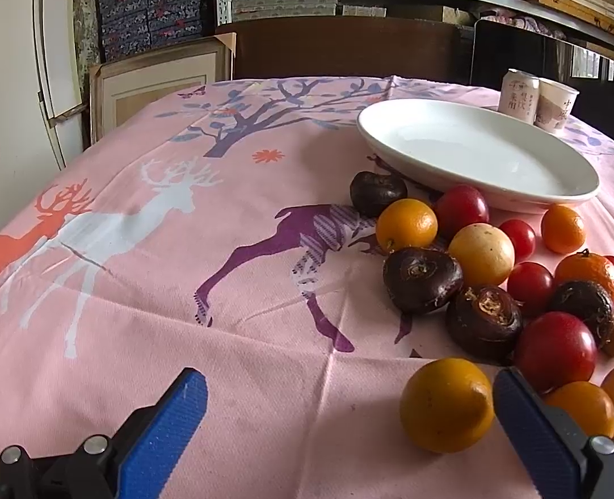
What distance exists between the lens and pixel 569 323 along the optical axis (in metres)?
0.119

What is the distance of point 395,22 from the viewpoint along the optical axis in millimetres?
1036

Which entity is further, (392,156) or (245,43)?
(245,43)

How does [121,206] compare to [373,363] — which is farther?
[121,206]

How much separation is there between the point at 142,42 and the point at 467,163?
4.885 feet

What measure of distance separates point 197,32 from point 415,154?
1294mm

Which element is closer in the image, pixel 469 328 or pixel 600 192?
pixel 469 328

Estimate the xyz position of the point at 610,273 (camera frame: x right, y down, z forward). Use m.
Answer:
(0.169, 0.010, 0.142)

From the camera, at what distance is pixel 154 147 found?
1.286 ft

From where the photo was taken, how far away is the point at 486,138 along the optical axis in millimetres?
375

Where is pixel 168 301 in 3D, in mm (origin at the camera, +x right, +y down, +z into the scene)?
(-82, 29, 192)

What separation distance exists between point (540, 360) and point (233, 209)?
23.1 centimetres

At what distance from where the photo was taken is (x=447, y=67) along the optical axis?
1.091 m

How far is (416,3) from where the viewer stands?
3.619ft

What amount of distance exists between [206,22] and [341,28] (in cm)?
54.3

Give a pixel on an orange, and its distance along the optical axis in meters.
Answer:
(445, 403), 0.105 meters

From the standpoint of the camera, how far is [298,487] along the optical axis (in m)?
0.110

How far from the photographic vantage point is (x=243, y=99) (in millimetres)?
543
